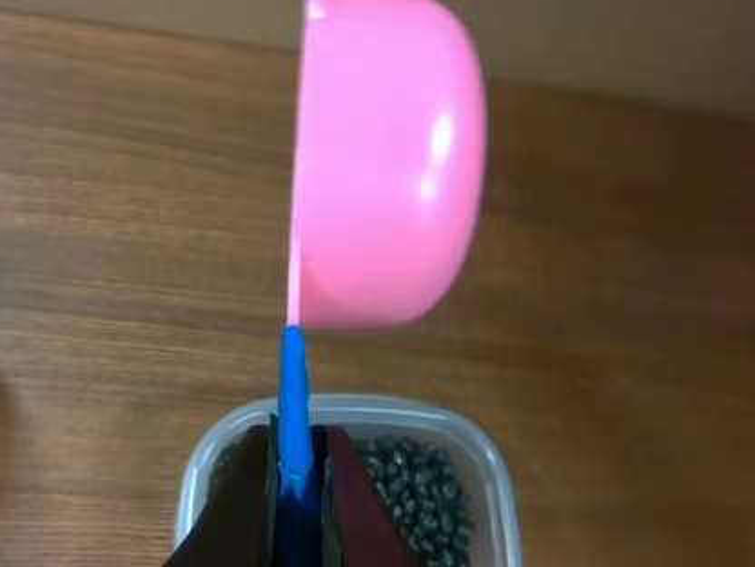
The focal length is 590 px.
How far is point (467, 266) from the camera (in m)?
0.43
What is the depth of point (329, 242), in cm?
10.2
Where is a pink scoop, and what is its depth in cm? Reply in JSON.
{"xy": [391, 100], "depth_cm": 10.0}
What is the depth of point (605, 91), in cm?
52.5
